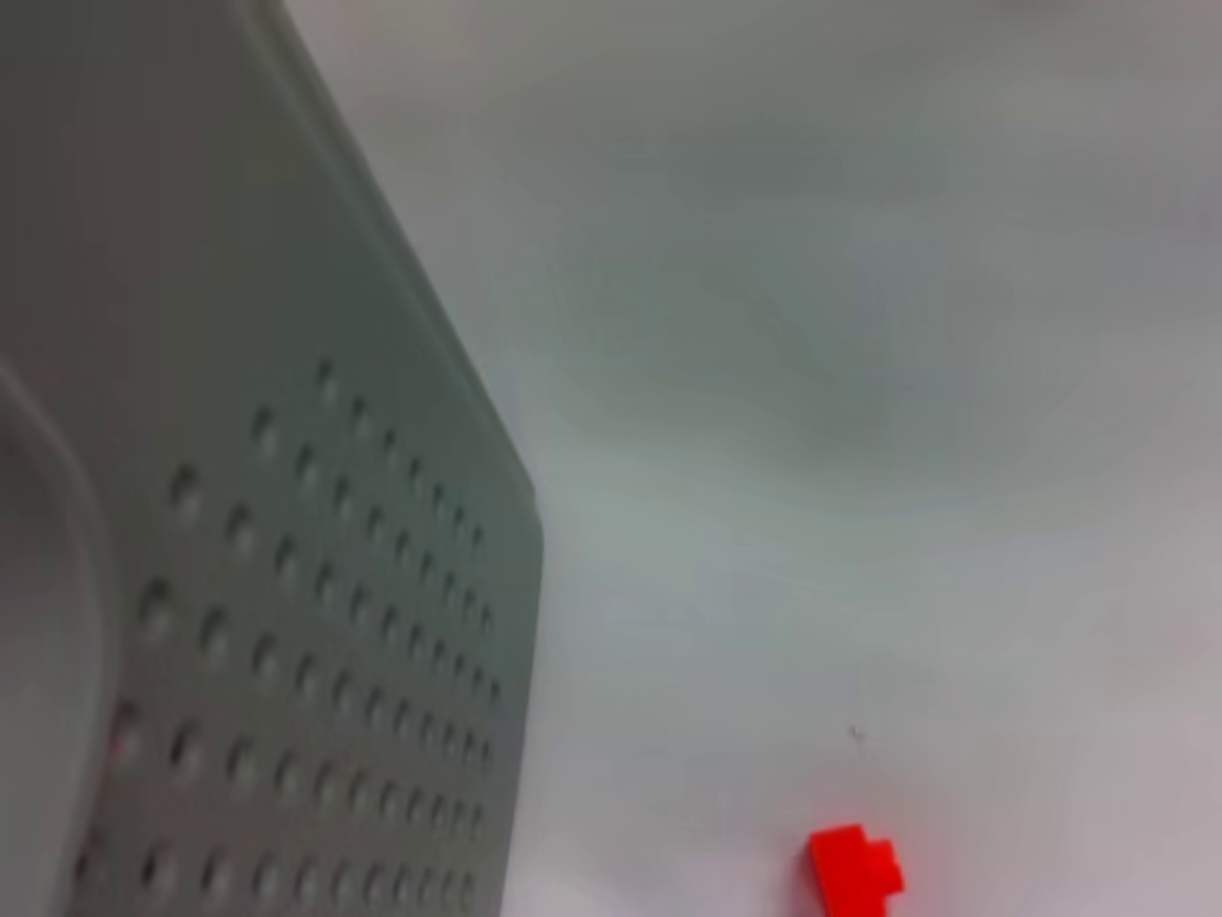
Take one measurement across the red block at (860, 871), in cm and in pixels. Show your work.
True size ≈ 1.5 cm
Endpoints: (812, 871), (902, 871)
Size in the image = 902 − 812 = 90 px
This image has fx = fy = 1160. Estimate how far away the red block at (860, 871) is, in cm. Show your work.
Distance from the camera = focal length × true size / size in the image = 1160 × 1.5 / 90 = 19.3 cm
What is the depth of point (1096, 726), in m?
0.210
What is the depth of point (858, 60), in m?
0.264
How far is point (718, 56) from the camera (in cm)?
27.1
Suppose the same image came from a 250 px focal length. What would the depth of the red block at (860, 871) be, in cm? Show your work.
Distance from the camera = focal length × true size / size in the image = 250 × 1.5 / 90 = 4.2 cm
